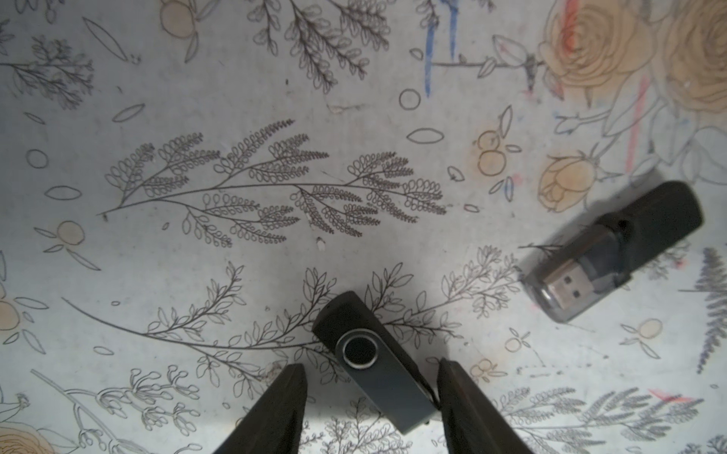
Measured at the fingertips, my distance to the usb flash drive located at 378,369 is 0.5 in.
